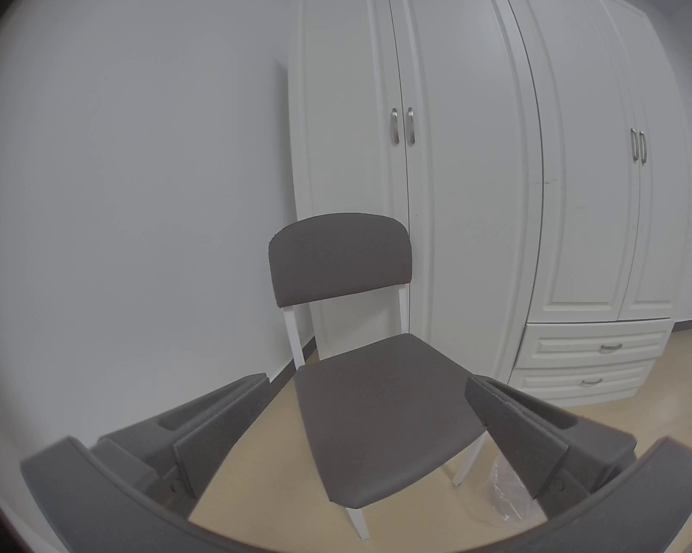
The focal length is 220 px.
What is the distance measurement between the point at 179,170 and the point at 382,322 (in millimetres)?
829

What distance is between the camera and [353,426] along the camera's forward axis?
356 millimetres

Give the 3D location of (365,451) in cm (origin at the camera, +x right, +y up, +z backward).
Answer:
(2.7, -29.3, -30.2)

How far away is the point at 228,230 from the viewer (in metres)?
0.733

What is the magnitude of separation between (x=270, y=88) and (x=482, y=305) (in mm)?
1269

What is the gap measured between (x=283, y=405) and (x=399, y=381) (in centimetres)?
71.0

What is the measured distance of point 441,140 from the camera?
0.508 m

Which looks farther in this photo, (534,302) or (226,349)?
(226,349)

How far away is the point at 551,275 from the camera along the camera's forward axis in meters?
0.490

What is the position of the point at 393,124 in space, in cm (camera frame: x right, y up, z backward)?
(13.0, 44.3, -53.7)

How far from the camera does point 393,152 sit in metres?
0.571

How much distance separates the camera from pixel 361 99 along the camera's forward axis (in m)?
0.548

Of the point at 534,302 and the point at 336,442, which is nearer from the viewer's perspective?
the point at 336,442

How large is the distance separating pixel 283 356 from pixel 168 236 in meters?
0.752

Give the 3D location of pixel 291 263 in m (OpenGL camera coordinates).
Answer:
(-0.124, 0.029, -0.492)

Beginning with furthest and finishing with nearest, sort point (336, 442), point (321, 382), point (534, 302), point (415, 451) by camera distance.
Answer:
point (534, 302), point (321, 382), point (336, 442), point (415, 451)

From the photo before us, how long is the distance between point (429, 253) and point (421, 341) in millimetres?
264

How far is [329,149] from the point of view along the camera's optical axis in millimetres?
640

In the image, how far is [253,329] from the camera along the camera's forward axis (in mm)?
866

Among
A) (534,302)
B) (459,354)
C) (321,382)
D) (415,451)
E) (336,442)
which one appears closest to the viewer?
(415,451)

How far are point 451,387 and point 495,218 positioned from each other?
1.535 ft

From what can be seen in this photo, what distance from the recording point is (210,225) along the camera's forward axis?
0.659 metres

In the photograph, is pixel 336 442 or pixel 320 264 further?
pixel 320 264
